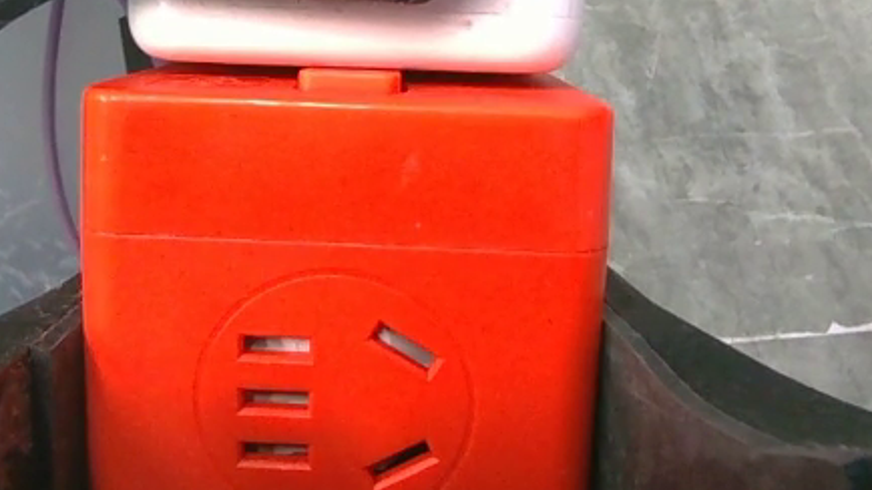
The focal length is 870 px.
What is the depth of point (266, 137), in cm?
9.3
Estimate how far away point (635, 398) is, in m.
0.084
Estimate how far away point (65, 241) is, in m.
0.480
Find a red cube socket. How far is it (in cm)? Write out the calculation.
Location: (346, 221)
Endpoints: (86, 324), (598, 341)
Size in the image = √((598 - 86)² + (341 - 324)²) = 512 px
Physical size ≈ 5.7 cm
Distance = focal length · physical size / size in the image = 870 · 5.7 / 512 = 9.7 cm
